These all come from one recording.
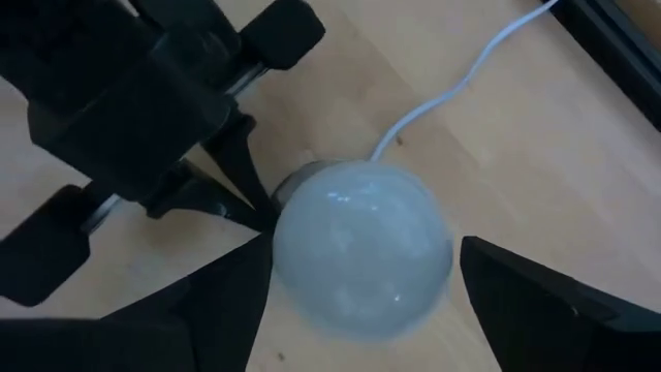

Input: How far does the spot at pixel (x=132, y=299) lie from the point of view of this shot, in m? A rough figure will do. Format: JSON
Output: {"result_m": 0.23}
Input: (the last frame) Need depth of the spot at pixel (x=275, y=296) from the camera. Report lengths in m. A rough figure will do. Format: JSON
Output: {"result_m": 0.24}
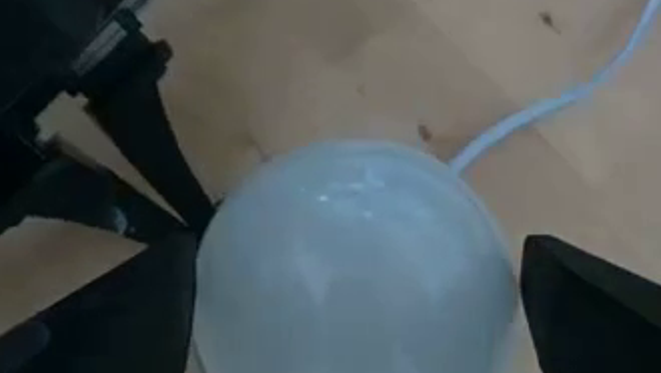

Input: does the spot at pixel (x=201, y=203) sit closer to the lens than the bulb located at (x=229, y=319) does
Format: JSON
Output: {"result": false}
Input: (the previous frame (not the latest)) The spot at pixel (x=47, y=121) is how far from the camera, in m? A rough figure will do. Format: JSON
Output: {"result_m": 0.10}
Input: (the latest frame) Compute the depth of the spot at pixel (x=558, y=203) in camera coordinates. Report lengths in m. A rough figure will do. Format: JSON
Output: {"result_m": 0.25}
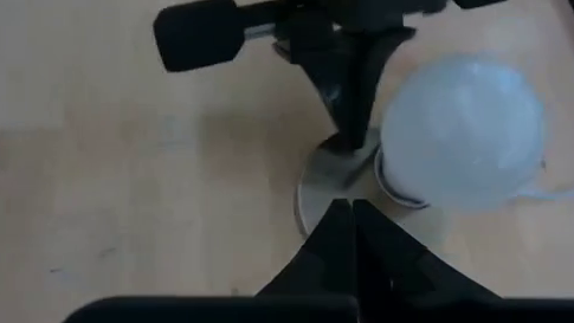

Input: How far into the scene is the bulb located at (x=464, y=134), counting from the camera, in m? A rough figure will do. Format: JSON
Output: {"result_m": 0.13}
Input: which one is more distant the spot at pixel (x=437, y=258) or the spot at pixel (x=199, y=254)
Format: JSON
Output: {"result": "spot at pixel (x=199, y=254)"}
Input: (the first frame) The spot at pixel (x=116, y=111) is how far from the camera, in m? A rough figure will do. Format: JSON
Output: {"result_m": 0.10}
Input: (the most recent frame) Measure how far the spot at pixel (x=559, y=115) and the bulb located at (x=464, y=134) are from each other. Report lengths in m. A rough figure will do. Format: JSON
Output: {"result_m": 0.23}
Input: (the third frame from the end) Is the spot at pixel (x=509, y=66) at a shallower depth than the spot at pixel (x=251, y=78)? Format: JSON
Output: {"result": false}
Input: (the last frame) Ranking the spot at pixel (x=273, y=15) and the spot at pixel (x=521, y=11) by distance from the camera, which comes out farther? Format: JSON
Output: {"result": "spot at pixel (x=521, y=11)"}
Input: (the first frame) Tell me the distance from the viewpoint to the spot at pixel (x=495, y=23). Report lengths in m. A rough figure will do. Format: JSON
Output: {"result_m": 0.26}
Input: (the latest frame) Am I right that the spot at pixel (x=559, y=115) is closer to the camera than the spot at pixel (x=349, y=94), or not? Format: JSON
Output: {"result": false}
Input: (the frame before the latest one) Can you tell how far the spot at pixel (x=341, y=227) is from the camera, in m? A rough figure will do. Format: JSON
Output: {"result_m": 0.11}
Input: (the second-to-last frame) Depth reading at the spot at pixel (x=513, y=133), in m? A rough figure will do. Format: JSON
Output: {"result_m": 0.26}
